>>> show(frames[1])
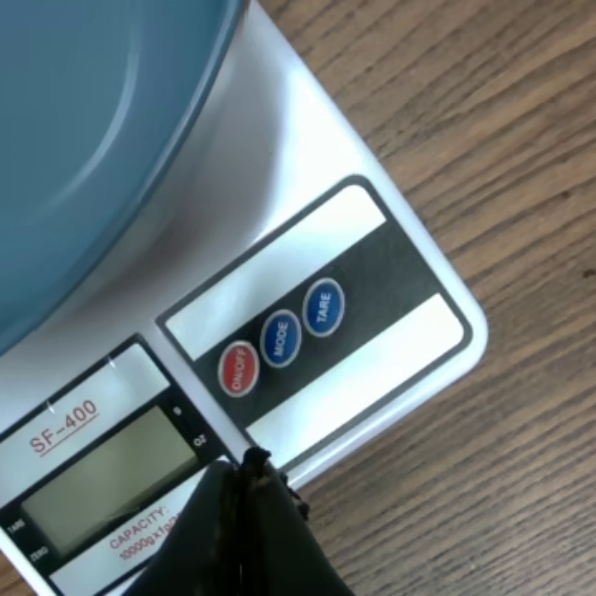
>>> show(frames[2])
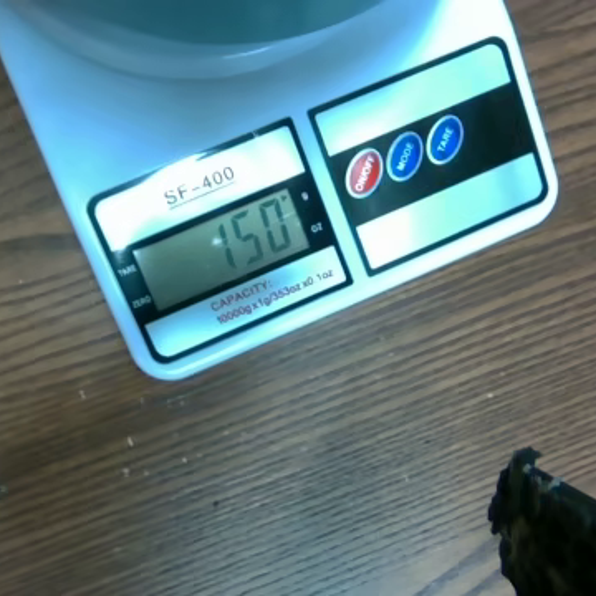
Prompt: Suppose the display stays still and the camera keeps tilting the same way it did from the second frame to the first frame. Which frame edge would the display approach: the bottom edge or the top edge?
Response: the bottom edge

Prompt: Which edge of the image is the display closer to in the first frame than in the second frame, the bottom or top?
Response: bottom

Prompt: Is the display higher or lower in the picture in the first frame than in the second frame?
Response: lower

